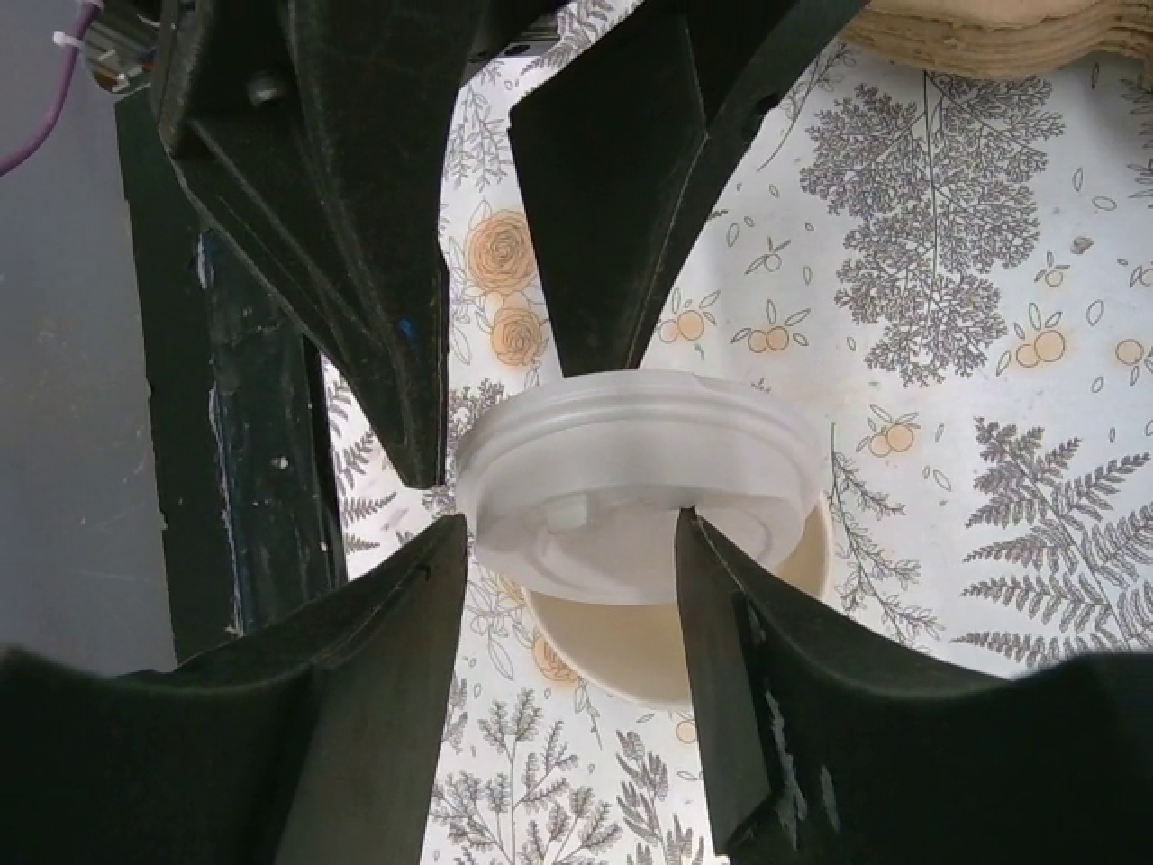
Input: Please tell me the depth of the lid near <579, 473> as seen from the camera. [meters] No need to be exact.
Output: 0.14
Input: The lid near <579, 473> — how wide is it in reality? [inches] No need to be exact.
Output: 3
